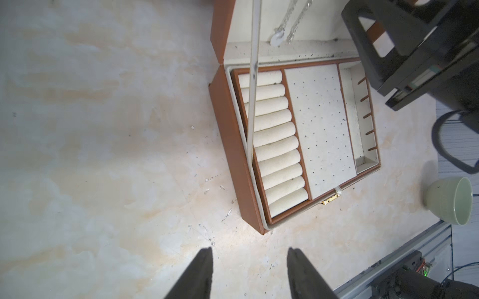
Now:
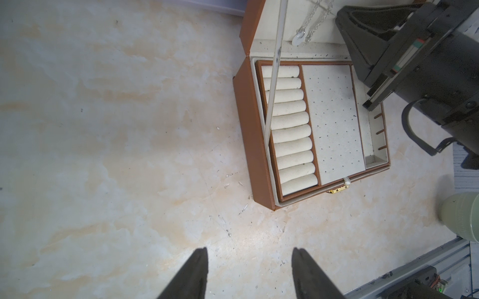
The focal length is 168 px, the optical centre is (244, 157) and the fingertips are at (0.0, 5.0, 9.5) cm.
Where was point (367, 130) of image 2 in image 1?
[356, 130]
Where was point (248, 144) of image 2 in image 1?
[228, 153]
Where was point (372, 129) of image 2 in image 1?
[361, 129]
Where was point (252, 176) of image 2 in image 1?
[234, 179]
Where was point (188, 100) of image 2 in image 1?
[155, 97]
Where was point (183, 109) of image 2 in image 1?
[149, 107]
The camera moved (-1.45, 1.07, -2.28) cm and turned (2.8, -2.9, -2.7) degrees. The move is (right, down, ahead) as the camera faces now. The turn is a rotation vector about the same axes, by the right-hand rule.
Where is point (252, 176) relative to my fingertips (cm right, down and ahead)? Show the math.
In image 1: (234, 179)
Lens distortion: small
Without the rotation = (234, 179) rotated by (-2.8, 2.9, 2.7) degrees = (241, 187)
Disparity in x = 241 - 252 = -11 px
Pixels from centre = 241 - 244 = -3 px
Depth = (focal length * move right - pixels from centre * move ahead) / disparity = (168 * (-1.45) - (-3) * (-2.28)) / (-11) = (-243.6 - 6.84) / (-11) = -250.44 / (-11) = 22.8 cm
Right of the camera: about 1.0 cm
Down from the camera: about 2.4 cm
From the fingertips = (right, down, depth) - fingertips = (1.0, 2.4, 22.8) - (0.0, 5.0, 9.5) = (1.0, -2.6, 13.3) cm
Between the fingers? no
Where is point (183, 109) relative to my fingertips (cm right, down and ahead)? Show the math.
In image 1: (149, 107)
Lens distortion: small
Without the rotation = (149, 107) rotated by (-2.8, 2.9, 2.7) degrees = (163, 113)
Disparity in x = 163 - 183 = -20 px
Pixels from centre = 163 - 244 = -81 px
Depth = (focal length * move right - pixels from centre * move ahead) / disparity = (168 * (-1.45) - (-81) * (-2.28)) / (-20) = (-243.6 - 184.68) / (-20) = -428.28 / (-20) = 21.4 cm
Right of the camera: about -7.9 cm
Down from the camera: about -5.8 cm
From the fingertips = (right, down, depth) - fingertips = (-7.9, -5.8, 21.4) - (0.0, 5.0, 9.5) = (-7.9, -10.8, 11.9) cm
Between the fingers? no
